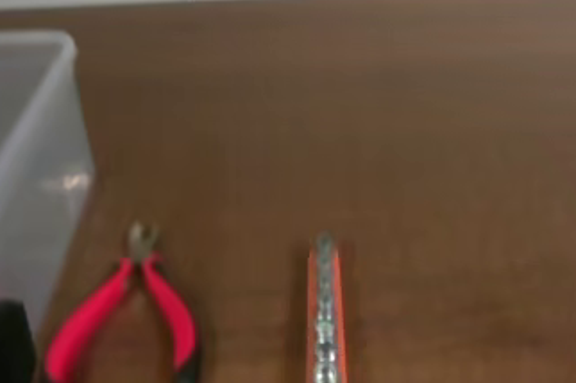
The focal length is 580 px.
Is nudging the pliers at (140, 263) to the right in the camera frame the way to close the gap between it and the gripper?

yes

Reading the photo right to left like a line of Arabic text, do you come to the pliers at (140, 263) before or after the photo's centre?

after

